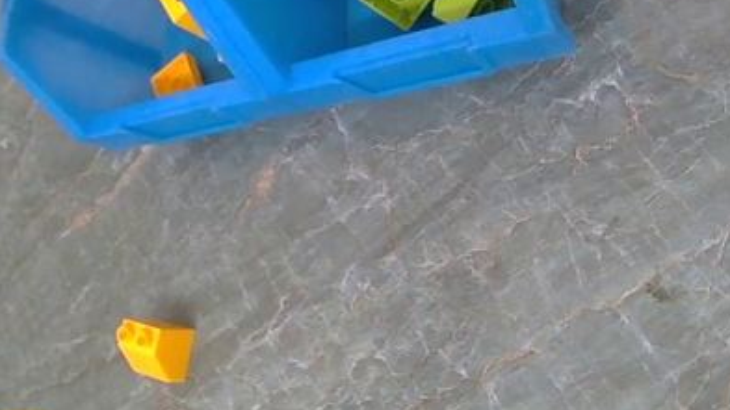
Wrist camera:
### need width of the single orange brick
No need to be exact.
0.04 metres

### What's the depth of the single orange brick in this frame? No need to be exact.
0.42 metres

